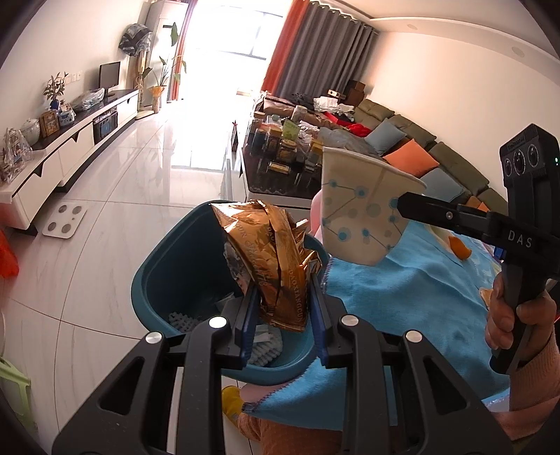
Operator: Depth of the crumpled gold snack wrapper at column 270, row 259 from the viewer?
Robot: 11.0 centimetres
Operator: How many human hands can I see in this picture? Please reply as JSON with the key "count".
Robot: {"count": 1}
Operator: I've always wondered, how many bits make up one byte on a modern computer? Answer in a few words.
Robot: Eight bits
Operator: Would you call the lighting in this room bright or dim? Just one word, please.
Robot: Bright
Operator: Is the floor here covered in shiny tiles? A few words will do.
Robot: Yes, shiny pale tiles.
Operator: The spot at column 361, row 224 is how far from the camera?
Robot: 16.6 centimetres
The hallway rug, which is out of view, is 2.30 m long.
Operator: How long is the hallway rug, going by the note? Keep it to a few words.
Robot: 2.30 m
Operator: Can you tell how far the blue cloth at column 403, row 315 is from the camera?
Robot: 14.8 centimetres
